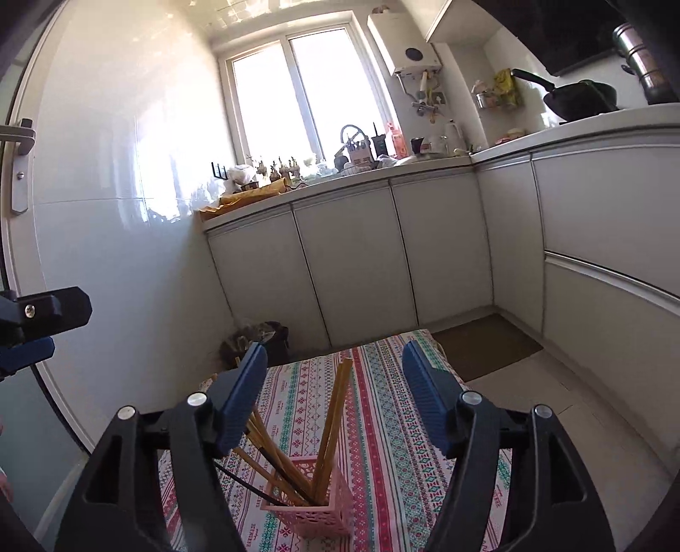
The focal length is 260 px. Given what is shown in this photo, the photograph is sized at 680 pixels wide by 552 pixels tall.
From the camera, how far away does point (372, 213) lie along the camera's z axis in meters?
1.01

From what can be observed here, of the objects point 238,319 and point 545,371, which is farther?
point 238,319

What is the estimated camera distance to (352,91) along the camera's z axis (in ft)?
4.74

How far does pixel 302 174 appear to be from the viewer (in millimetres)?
1551

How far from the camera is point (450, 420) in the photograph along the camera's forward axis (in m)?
0.07

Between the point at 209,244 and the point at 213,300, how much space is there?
24.8cm

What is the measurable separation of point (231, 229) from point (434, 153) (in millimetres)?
988

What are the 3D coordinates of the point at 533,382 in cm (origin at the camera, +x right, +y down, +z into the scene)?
(67.0, 34.3, 65.0)

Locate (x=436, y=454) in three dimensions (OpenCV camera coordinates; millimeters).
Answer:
(143, 245, 291)

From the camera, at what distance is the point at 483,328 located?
1.06 m

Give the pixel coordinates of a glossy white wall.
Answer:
(106, 212)

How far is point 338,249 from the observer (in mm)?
1044

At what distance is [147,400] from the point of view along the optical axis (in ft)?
1.59

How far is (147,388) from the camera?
502 mm

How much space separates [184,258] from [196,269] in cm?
7.7

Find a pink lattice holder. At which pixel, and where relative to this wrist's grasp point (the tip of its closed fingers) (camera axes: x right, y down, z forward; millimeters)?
(313, 505), offset (-26, 214, 82)

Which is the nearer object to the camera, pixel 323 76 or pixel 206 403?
pixel 206 403

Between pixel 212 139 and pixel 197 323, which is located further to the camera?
pixel 212 139

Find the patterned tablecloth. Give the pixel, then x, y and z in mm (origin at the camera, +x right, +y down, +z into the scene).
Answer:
[391, 442], at (87, 247, 342)

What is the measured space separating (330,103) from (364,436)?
1830mm
